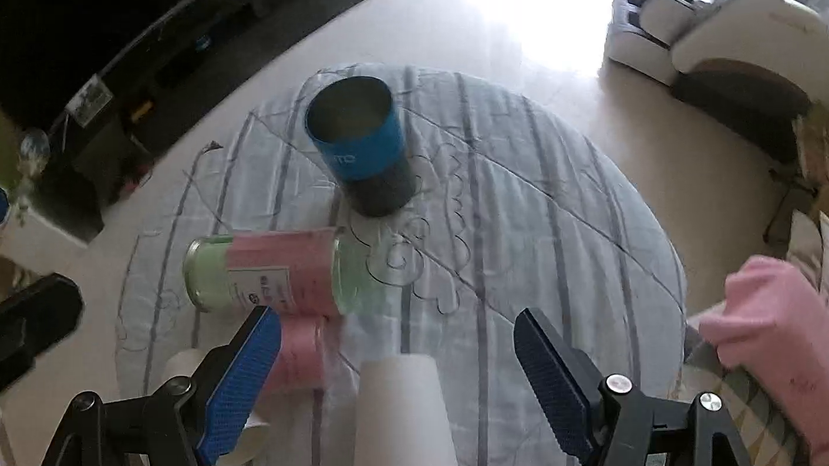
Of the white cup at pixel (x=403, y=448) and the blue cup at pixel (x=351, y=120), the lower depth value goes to the white cup.
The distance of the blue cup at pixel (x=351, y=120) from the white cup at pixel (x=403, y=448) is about twenty-two centimetres.
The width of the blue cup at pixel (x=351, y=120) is six centimetres.
